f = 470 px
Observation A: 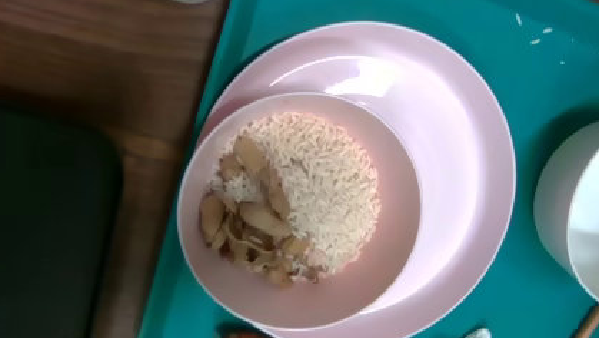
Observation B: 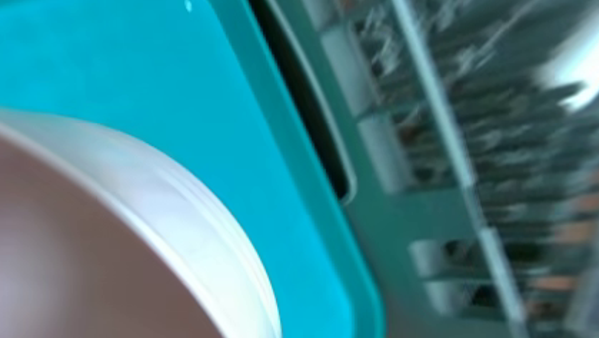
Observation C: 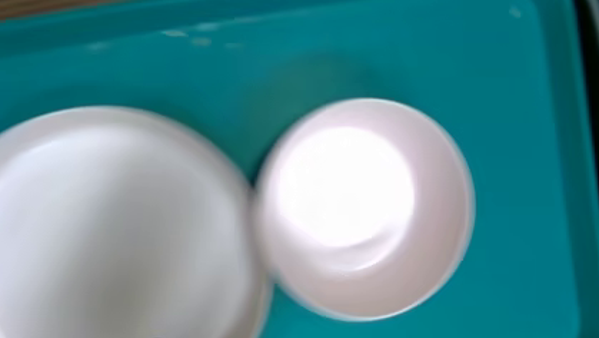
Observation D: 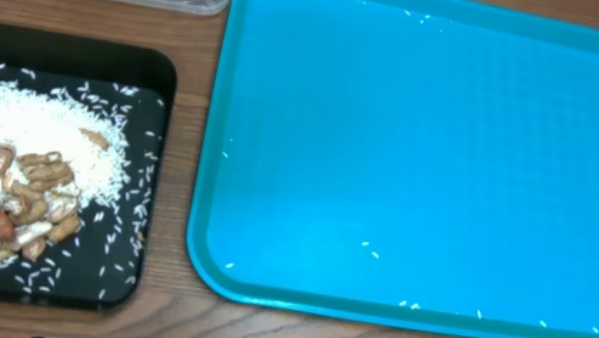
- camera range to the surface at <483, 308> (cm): 35.7
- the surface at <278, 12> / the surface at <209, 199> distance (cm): 18.3
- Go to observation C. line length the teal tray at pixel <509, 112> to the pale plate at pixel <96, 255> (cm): 27.9
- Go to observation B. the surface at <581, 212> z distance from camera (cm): 43.6
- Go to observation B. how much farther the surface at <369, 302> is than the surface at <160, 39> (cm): 7.3
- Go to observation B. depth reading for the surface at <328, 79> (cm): 26.9
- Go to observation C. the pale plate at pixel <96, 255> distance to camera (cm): 26.7
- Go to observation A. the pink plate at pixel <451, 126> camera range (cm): 27.8
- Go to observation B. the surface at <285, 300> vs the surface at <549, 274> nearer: surface at <285, 300>
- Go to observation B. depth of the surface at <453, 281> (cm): 29.0
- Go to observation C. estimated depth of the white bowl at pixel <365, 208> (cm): 29.3
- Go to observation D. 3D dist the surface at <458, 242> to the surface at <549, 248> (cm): 8.3
